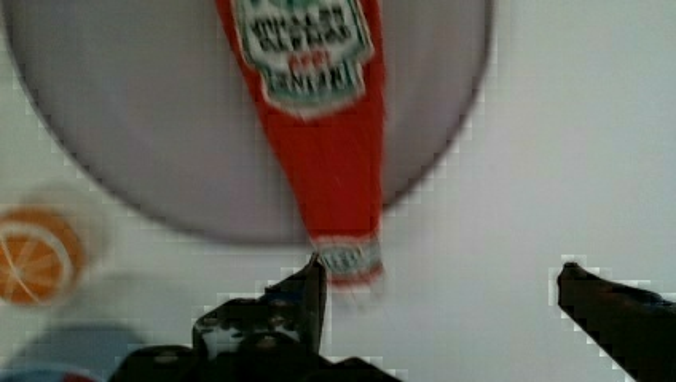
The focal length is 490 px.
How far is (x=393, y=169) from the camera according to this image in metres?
0.282

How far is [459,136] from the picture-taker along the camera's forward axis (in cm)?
28.4

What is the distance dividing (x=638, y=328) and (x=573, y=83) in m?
0.194

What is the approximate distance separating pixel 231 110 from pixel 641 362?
0.228 m

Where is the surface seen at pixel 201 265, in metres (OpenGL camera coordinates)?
(-0.081, -0.044, -0.279)

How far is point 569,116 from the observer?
0.282 meters

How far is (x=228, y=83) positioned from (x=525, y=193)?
0.178 m

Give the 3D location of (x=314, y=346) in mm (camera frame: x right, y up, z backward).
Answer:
(-7, -39, -122)

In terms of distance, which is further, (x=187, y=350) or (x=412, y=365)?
(x=412, y=365)

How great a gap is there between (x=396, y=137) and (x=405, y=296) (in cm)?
9.0

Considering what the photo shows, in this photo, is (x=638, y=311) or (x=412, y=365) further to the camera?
(x=412, y=365)

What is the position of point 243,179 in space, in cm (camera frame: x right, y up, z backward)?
(-5.8, 0.4, -28.1)

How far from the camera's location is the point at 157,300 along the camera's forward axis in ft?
0.916

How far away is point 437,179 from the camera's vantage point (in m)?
0.279

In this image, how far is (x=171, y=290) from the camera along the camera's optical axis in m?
0.279

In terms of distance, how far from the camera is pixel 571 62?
0.290 m

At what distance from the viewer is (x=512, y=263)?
0.265 metres

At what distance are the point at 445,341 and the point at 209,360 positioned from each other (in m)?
0.181

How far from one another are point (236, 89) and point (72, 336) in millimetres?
164

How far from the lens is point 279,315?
0.115 m
